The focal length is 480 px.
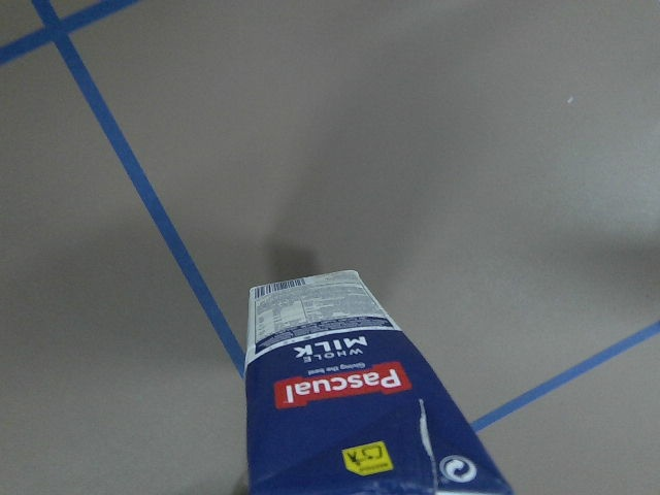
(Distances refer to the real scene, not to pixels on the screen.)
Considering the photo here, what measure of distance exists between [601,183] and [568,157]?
3.6 centimetres

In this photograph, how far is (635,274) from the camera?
1.275ft

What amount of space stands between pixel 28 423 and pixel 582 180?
1.445ft

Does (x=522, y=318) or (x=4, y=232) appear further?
(x=522, y=318)

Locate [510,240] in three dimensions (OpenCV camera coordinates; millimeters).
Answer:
(138, -7, 367)

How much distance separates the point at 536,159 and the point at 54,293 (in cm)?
35.5

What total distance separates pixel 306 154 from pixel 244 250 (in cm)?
8.0

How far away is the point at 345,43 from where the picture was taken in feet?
1.068

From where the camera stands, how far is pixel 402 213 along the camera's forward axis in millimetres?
350

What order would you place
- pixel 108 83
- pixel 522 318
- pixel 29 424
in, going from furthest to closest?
1. pixel 522 318
2. pixel 29 424
3. pixel 108 83

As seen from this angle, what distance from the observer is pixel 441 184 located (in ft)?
1.152

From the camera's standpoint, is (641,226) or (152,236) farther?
(641,226)

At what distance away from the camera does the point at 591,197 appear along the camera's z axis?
1.219ft

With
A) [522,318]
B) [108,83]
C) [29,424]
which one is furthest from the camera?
[522,318]

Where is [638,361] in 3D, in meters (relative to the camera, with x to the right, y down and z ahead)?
(0.259, 0.093, 0.402)

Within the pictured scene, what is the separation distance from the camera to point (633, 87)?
363 millimetres

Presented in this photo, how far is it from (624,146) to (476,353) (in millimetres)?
196

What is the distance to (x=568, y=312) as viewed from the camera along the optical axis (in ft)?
1.261

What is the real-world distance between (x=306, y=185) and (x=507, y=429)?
0.847ft

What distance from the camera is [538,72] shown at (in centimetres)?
35.0

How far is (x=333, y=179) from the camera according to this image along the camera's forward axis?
13.33 inches

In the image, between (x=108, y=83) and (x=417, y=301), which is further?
(x=417, y=301)

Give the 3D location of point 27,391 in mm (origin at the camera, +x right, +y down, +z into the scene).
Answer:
(-208, 97, 328)
